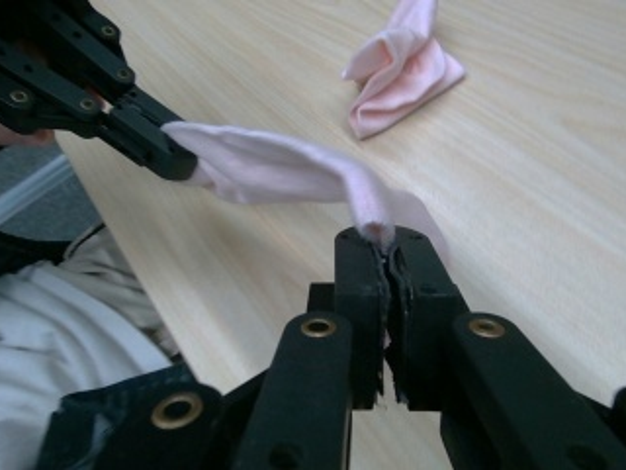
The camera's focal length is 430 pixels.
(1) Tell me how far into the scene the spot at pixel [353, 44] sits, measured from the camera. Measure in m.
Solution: Around 0.308 metres
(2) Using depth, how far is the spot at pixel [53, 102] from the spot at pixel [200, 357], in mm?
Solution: Around 132 millimetres
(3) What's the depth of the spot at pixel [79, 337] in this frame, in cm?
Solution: Around 28.6 centimetres
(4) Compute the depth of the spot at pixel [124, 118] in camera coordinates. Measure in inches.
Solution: Around 7.2 inches
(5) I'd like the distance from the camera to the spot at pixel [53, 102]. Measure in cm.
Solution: Around 17.4 centimetres
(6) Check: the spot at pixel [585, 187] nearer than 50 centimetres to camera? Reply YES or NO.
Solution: YES
